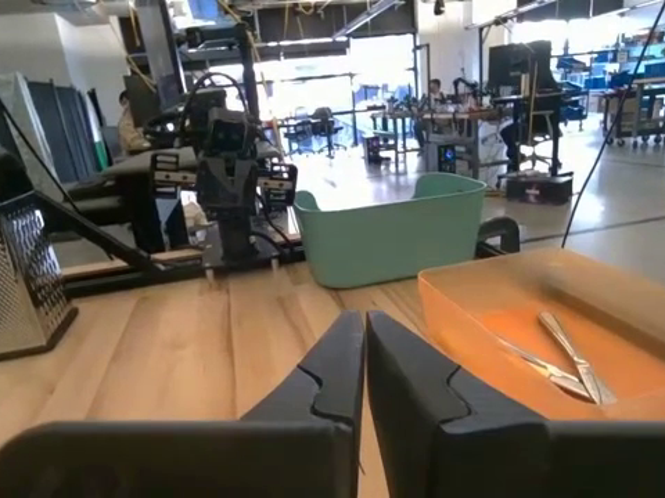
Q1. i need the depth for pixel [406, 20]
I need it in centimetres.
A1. 560.4 cm

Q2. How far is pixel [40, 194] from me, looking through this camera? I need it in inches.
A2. 25.3 in

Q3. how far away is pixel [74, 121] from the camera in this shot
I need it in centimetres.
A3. 553.3 cm

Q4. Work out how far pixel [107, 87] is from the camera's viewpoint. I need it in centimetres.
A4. 560.6 cm

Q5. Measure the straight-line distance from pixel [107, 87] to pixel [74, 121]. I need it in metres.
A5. 0.589 m

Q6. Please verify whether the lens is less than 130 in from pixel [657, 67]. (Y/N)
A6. N

